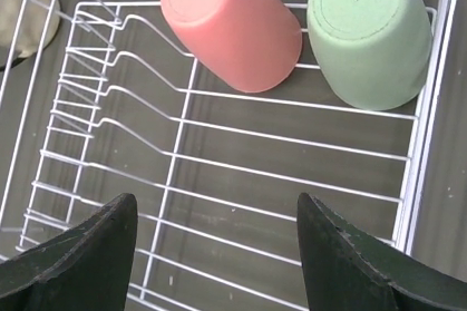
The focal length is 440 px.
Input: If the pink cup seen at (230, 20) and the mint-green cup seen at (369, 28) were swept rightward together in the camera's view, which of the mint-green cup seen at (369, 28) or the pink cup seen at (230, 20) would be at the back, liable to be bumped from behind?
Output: the pink cup
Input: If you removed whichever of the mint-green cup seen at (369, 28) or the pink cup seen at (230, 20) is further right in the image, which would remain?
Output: the pink cup
